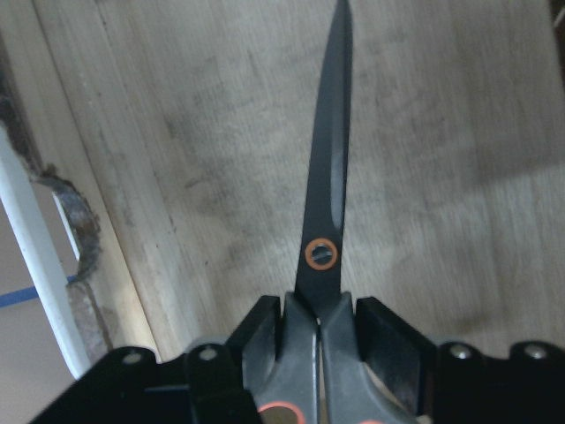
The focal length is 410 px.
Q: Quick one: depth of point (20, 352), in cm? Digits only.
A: 33.4
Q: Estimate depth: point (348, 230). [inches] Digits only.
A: 8.1
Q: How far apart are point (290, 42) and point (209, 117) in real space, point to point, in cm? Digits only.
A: 5.2
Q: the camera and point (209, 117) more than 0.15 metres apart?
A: Yep
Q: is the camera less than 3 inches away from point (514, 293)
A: Nope
